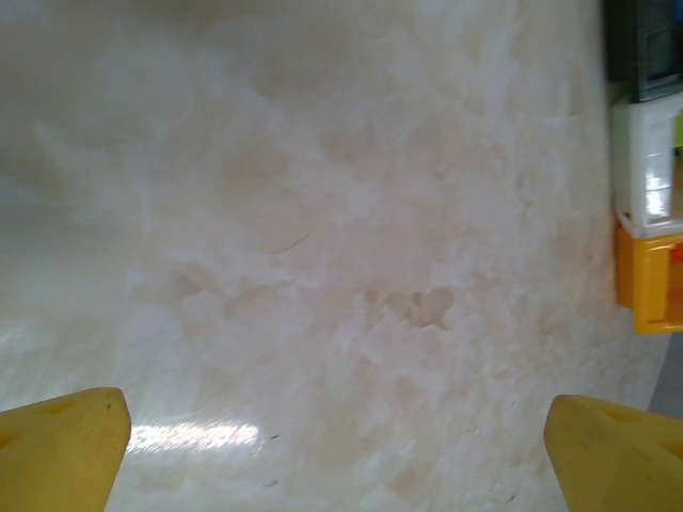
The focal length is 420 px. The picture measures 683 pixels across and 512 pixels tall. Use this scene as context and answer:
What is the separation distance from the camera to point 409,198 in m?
0.22

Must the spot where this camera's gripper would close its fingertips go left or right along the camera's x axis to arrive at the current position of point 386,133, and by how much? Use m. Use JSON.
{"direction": "right", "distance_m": 0.024}

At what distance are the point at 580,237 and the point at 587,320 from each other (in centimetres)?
9.8

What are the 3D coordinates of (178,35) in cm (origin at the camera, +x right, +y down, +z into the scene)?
(-5.2, -7.4, 13.8)

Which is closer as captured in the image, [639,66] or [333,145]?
[333,145]

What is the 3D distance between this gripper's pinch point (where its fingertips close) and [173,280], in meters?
0.09

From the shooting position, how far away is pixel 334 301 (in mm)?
202

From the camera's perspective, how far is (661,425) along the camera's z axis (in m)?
0.07

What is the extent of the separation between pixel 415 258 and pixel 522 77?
13.7 cm

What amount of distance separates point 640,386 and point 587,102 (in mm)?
451

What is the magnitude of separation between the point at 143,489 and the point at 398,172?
177 millimetres

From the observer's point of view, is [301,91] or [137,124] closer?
[137,124]

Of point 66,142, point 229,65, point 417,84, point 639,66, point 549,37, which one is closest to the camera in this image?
point 66,142

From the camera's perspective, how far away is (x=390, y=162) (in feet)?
0.68

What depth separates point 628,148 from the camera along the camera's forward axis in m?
0.33

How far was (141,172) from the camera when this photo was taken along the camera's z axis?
0.14m

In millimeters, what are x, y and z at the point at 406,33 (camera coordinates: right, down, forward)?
(34, -106, 196)

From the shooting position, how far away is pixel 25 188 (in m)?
0.12

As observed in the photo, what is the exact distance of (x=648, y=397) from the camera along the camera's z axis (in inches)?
23.92

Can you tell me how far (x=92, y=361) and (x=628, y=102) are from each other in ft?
1.24

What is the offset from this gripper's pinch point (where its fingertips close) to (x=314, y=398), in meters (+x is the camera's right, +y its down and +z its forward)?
(-0.011, 0.034, 0.113)

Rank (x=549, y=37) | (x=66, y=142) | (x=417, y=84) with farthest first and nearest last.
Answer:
(x=549, y=37) → (x=417, y=84) → (x=66, y=142)

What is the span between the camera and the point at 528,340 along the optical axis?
0.34 meters

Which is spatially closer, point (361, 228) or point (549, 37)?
point (361, 228)

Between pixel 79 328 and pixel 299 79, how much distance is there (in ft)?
0.40

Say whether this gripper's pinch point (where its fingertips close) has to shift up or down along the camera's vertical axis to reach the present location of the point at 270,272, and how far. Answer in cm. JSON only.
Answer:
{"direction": "up", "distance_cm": 2.9}

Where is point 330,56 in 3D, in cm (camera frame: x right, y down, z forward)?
(-0.2, -8.5, 17.4)
